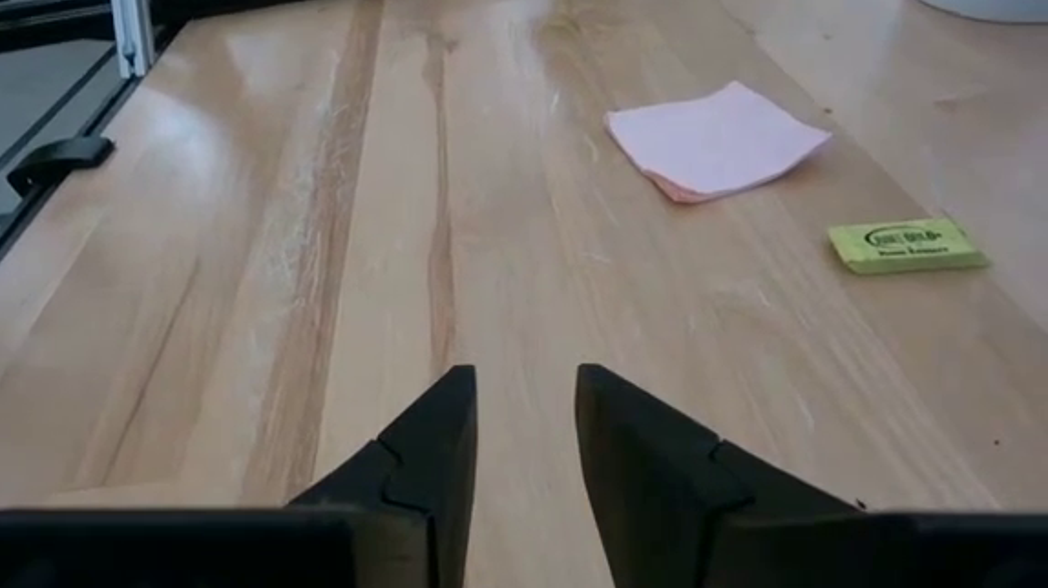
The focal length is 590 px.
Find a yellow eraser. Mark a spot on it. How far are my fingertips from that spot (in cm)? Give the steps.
Where the fingertips would meet: pixel (523, 388), depth ~ 10.9 cm
Yellow eraser: pixel (921, 245), depth ~ 20.9 cm
Ahead = object depth - fingertip depth = 20.9 - 10.9 = 10.0 cm
Right of the fingertips ~ 15.2 cm
Down from the fingertips ~ -3.4 cm
Straight-line distance = sqrt(ahead**2 + right**2 + down**2) = sqrt(10.0**2 + 15.2**2 + (-3.4)**2) = 18.5 cm
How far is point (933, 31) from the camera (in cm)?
32.7
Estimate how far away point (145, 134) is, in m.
0.378
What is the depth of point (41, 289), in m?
0.277
